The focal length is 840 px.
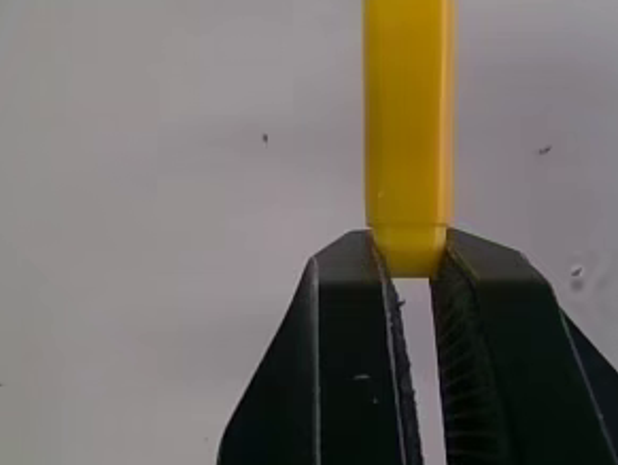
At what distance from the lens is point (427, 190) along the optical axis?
97mm

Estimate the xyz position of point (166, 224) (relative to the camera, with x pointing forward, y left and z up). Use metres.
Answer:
(0.180, 0.031, 0.002)

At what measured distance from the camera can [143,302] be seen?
0.571 ft

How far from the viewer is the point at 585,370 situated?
0.230 feet

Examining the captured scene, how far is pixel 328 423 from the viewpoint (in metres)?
0.07

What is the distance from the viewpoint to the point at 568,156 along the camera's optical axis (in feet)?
0.65

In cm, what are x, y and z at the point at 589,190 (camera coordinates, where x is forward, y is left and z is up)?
(19.6, -6.5, 1.0)

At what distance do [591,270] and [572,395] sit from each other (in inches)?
5.15

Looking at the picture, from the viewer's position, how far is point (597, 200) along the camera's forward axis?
0.20 m

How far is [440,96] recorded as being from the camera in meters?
0.10

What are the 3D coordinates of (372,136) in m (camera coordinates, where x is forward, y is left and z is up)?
(0.098, -0.007, 0.011)

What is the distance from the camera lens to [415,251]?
96 millimetres

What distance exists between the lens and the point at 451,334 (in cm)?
8.8
